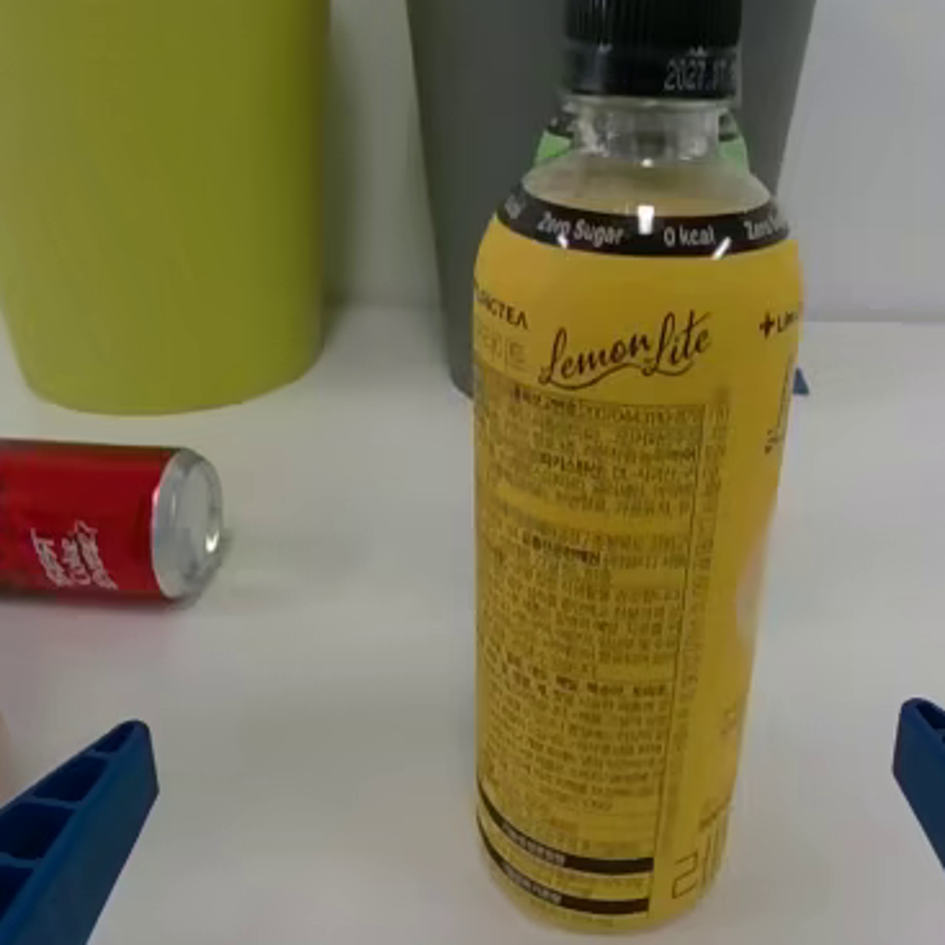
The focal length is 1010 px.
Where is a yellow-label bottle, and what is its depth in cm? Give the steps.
Location: (624, 521)
Edges: (475, 445), (784, 445)
Size in pixels = 784 - 475 = 309 px
Physical size ≈ 6.0 cm
Distance from the camera = focal length × physical size / size in pixels = 1010 × 6.0 / 309 = 19.6 cm
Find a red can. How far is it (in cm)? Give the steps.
Location: (73, 516)
Edges: (74, 600), (82, 443)
Size in pixels = √((82 - 74)² + (600 - 443)²) = 157 px
Physical size ≈ 5.5 cm
Distance from the camera = focal length × physical size / size in pixels = 1010 × 5.5 / 157 = 35.4 cm
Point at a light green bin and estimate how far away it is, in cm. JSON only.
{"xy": [132, 137], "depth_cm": 43.5}
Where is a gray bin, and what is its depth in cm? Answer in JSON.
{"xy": [493, 112], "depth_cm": 43.2}
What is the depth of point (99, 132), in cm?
43.0
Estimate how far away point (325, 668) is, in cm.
33.0
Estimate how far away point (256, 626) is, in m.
0.35
